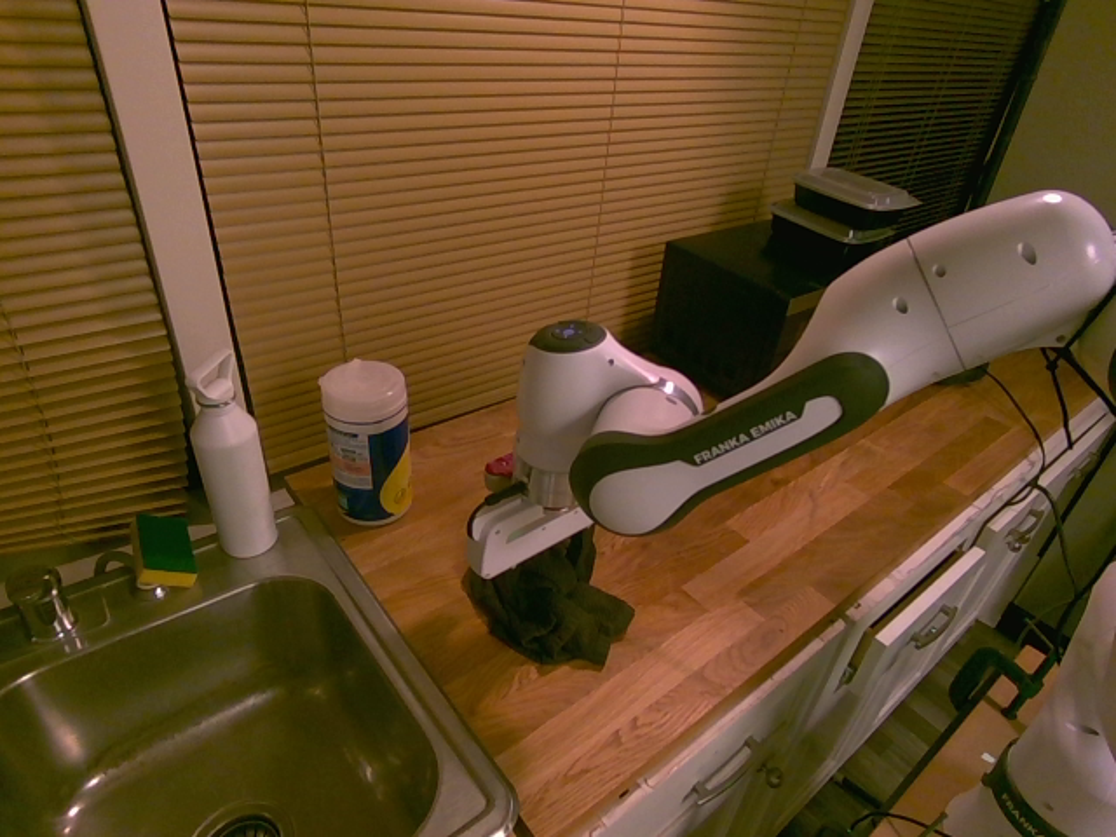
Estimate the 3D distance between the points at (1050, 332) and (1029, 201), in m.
0.097
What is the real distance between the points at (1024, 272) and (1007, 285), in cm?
1.2
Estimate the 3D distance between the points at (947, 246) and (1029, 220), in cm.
4.9
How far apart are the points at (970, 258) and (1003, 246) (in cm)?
2.0
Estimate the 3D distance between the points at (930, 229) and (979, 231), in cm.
3.8
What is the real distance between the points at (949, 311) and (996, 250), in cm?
4.8
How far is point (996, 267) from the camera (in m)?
0.471
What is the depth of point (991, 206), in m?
0.493
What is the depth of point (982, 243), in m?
0.477
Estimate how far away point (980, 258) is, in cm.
47.5
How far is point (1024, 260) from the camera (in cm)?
46.4
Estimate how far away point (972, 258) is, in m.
0.478
